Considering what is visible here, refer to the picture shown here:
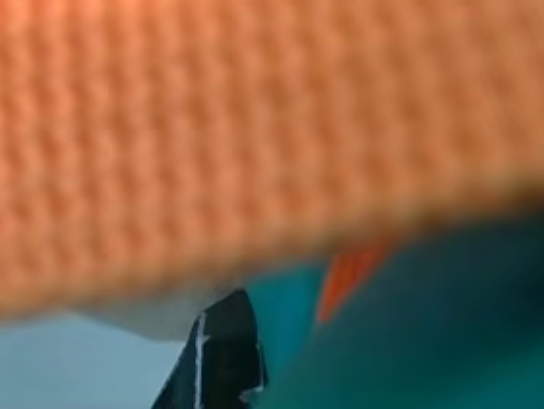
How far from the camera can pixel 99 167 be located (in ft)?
0.16

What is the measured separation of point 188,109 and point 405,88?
14 mm

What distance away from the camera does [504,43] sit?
0.05 meters

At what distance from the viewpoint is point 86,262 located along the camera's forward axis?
48 millimetres

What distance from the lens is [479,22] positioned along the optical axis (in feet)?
0.16

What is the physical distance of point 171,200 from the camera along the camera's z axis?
0.05 metres

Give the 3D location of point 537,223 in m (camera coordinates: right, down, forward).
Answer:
(0.018, 0.001, 0.054)

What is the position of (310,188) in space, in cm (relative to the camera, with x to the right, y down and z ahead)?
(0.2, -0.1, 4.8)

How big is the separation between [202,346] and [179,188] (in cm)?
3.3

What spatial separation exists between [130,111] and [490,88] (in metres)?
0.02

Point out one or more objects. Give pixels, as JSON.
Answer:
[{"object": "orange strap", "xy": [194, 30]}]

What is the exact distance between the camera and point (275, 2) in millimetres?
50

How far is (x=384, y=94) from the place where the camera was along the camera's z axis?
1.92 inches

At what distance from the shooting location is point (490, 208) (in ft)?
0.17
